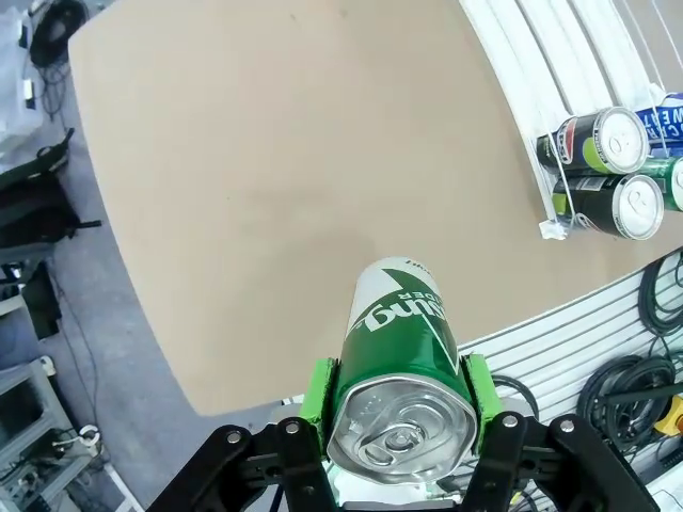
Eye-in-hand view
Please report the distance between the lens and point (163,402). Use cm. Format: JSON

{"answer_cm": 152.8}

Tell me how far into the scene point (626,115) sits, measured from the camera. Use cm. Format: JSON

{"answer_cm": 23.6}

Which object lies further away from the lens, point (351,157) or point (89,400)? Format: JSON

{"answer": "point (89,400)"}

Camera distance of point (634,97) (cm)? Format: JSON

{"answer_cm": 34.6}

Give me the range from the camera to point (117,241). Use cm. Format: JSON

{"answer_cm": 45.3}

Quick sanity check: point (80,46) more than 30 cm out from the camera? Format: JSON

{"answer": true}

